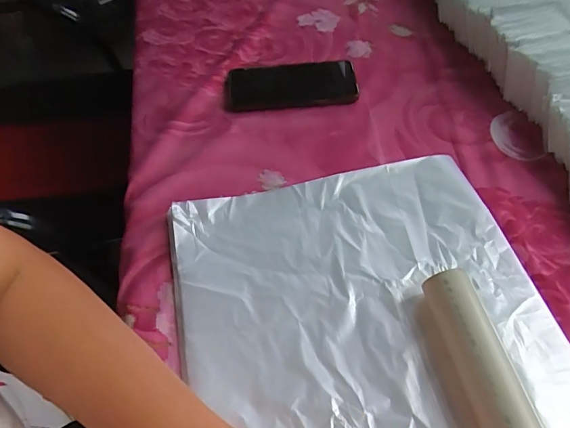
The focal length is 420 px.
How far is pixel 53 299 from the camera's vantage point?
0.904 feet

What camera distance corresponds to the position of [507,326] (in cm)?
35.0

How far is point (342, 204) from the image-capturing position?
0.431 metres

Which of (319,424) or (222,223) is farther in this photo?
(222,223)

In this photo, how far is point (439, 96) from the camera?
0.522 metres

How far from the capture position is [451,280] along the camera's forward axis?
335mm

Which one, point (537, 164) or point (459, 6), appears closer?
point (537, 164)

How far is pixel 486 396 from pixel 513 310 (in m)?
0.093

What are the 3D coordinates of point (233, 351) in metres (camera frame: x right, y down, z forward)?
(-0.043, 0.115, 0.353)

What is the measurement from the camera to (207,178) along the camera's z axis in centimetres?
46.7

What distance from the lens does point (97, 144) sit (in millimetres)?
896

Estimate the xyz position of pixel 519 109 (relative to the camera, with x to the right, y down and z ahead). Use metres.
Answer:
(0.277, -0.123, 0.498)

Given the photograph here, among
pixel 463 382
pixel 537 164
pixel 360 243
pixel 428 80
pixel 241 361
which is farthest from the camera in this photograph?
pixel 428 80

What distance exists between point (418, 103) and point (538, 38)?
0.463ft

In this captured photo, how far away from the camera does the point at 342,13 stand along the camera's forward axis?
0.617m

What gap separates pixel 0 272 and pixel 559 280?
17.25 inches

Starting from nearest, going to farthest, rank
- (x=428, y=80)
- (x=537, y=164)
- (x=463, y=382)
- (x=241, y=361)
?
(x=463, y=382) → (x=241, y=361) → (x=537, y=164) → (x=428, y=80)

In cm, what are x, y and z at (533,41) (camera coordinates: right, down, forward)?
(27.8, -19.2, 47.2)

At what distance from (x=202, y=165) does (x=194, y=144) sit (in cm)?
3.4

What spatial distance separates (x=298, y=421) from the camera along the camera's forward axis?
323mm

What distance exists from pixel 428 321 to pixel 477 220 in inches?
4.87

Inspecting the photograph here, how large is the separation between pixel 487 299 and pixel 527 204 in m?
0.126
